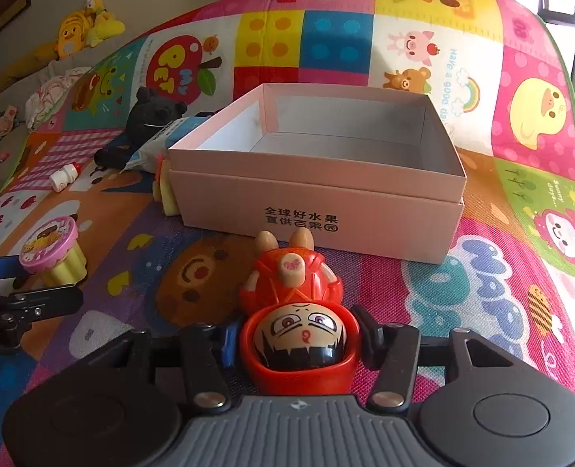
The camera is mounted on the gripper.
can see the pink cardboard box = yes
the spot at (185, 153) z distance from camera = 19.2 cm
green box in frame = no
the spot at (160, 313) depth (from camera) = 17.6 cm
